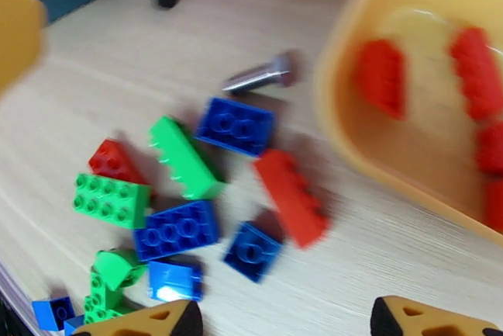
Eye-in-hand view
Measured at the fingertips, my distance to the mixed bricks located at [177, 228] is 14.8 centimeters.
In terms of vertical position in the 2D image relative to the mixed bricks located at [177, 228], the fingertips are further down.
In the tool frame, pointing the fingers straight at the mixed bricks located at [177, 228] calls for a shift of 7.5 centimeters left and 6.1 centimeters down.
